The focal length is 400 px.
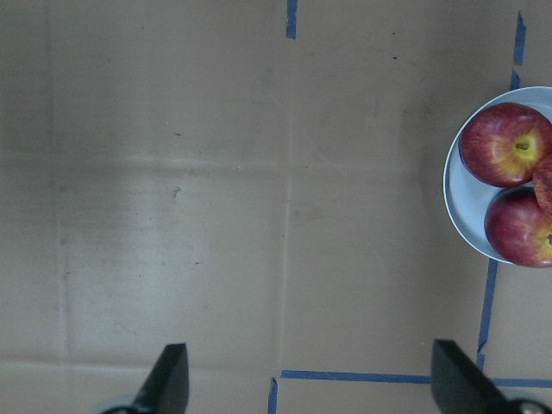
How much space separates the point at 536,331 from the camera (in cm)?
45.5

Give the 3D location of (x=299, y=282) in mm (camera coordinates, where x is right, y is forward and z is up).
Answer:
(25, 448, -83)

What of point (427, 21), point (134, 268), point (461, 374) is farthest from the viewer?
point (134, 268)

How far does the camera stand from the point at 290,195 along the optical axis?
433 mm

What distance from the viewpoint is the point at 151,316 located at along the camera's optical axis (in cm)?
45.4

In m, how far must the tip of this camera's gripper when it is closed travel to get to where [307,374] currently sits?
0.335

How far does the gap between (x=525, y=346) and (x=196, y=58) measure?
1.595 feet

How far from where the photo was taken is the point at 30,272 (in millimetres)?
445

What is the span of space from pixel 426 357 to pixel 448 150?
237 mm

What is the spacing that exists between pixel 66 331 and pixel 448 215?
1.446 ft

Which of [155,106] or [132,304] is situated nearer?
[155,106]

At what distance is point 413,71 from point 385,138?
73mm

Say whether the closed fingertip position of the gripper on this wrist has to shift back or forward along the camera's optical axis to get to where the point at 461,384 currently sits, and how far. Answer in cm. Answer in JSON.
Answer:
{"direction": "back", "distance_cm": 3.9}

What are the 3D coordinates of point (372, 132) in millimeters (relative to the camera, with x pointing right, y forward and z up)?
(100, 422, 80)

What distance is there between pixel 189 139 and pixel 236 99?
0.065 m

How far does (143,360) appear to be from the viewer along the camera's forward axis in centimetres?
46.0

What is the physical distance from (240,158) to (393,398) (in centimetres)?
33.3

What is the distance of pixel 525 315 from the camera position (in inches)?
17.80

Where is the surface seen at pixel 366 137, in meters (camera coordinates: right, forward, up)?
(0.095, 0.423, 0.075)

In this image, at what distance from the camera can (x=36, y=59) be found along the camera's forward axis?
0.411 meters

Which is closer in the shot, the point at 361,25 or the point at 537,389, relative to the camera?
the point at 361,25

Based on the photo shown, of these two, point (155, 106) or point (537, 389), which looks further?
point (537, 389)

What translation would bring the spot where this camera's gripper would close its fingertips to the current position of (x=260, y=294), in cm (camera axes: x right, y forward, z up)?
(-3.1, 29.0, -3.9)

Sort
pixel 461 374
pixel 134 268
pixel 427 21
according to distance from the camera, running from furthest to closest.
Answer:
pixel 134 268 > pixel 427 21 > pixel 461 374

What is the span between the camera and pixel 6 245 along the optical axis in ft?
1.447

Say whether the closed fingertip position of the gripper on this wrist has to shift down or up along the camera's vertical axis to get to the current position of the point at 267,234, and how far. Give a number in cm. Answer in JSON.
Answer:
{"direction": "up", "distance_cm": 2.9}

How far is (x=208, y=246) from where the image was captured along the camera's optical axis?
44.2 centimetres
